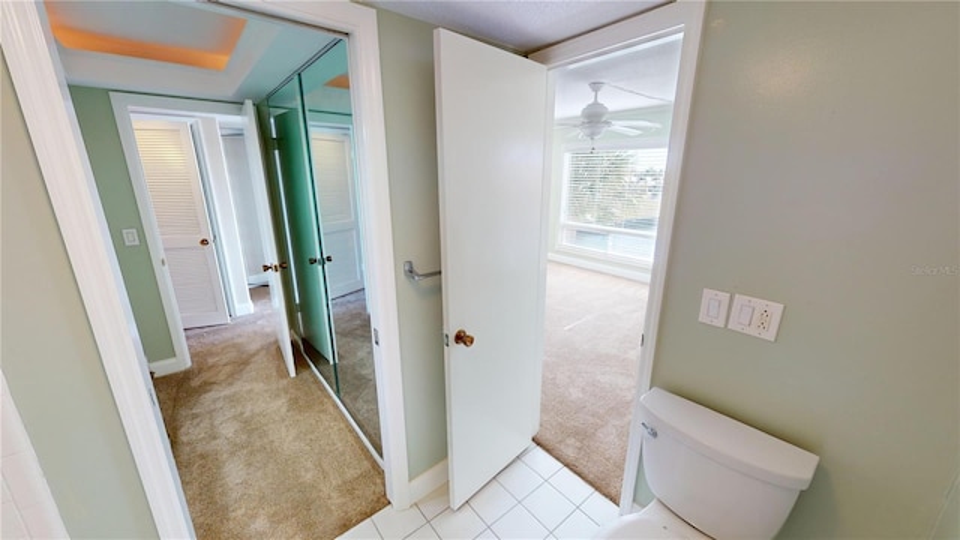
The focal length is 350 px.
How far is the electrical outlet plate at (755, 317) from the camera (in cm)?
105.3
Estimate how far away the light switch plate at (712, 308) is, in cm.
112.3
